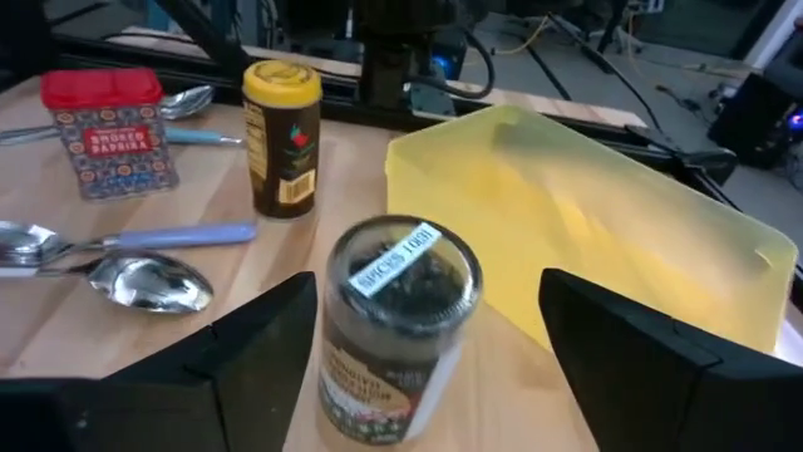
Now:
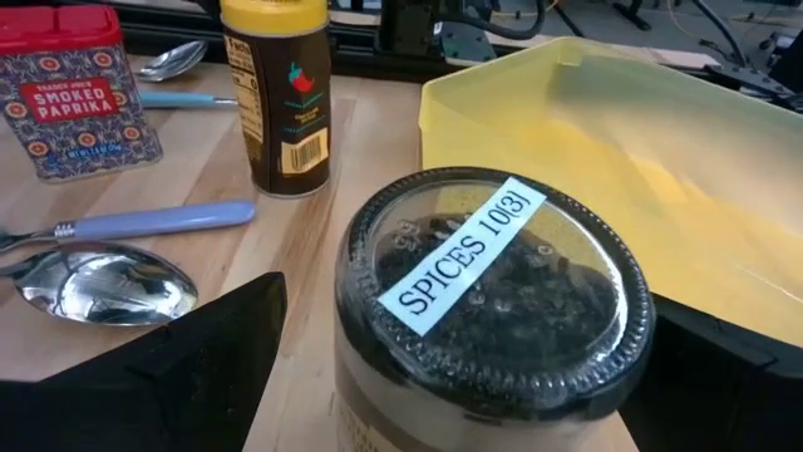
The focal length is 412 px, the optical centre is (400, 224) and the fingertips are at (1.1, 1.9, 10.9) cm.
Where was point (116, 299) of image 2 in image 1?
[150, 291]
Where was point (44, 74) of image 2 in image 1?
[102, 122]
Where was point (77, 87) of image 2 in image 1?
[123, 131]
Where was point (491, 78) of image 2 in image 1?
[444, 135]
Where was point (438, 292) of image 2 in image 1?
[377, 278]
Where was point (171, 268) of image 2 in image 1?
[192, 271]
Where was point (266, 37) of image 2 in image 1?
[276, 107]
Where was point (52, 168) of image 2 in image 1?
[95, 191]
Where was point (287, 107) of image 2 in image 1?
[287, 154]
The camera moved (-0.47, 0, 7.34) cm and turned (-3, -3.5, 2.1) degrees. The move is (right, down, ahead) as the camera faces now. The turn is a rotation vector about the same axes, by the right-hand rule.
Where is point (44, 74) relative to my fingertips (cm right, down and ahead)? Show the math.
In image 1: (102, 122)
Lens distortion: small
Without the rotation = (102, 122) rotated by (3, 3.5, -2.1) degrees = (131, 114)
Parallax in x = 131 − 44 = 87 px
Pixels from centre = 131 − 400 = -269 px
Depth = (focal length × move right − pixels from centre × move ahead) ÷ parallax = (412 × (-0.47) − (-269) × 7.34) ÷ 87 = (-193.64 − (-1974.46)) ÷ 87 = 1780.82 ÷ 87 = 20.5 cm
Right of the camera ≈ -18.0 cm
Down from the camera ≈ -7.5 cm
Offset = (right, down, depth) − fingertips = (-18.0, -7.5, 20.5) − (1.1, 1.9, 10.9) = (-19.1, -9.4, 9.6) cm
Is that point where the fingertips would close? no
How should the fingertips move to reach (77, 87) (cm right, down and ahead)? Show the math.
In image 1: (123, 131)
Lens distortion: small
Without the rotation = (123, 131) rotated by (3, 3.5, -2.1) degrees = (152, 122)
Parallax in x = 152 − 77 = 75 px
Pixels from centre = 152 − 400 = -248 px
Depth = (focal length × move right − pixels from centre × move ahead) ÷ parallax = (412 × (-0.47) − (-248) × 7.34) ÷ 75 = (-193.64 − (-1820.32)) ÷ 75 = 1626.68 ÷ 75 = 21.7 cm
Right of the camera ≈ -17.3 cm
Down from the camera ≈ -7.3 cm
Offset = (right, down, depth) − fingertips = (-17.3, -7.3, 21.7) − (1.1, 1.9, 10.9) = (-18.4, -9.2, 10.8) cm
Is that point where the fingertips would close? no
